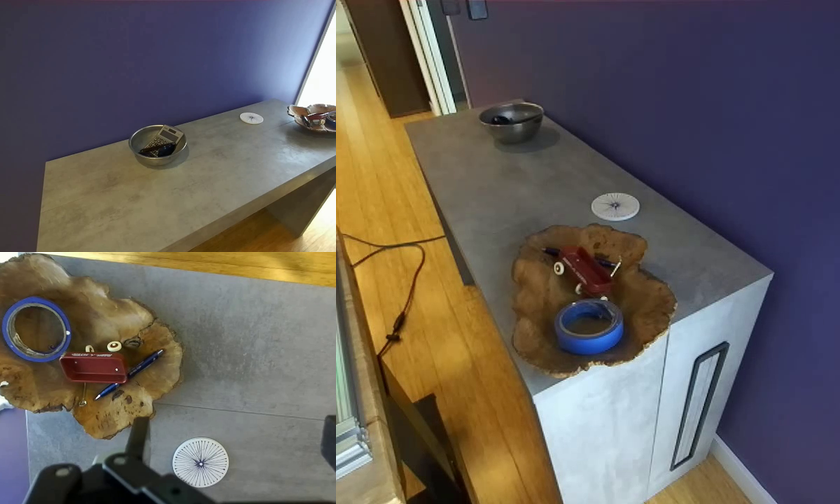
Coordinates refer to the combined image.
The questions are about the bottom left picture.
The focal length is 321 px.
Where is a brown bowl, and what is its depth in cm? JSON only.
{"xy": [24, 381], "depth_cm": 50.6}
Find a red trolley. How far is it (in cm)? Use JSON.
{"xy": [94, 368], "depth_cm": 48.8}
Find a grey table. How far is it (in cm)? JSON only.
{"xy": [265, 344], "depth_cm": 53.3}
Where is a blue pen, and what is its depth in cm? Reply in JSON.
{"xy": [149, 360], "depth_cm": 49.7}
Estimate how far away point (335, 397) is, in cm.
56.3
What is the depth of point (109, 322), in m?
0.505
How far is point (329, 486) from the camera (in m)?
0.624
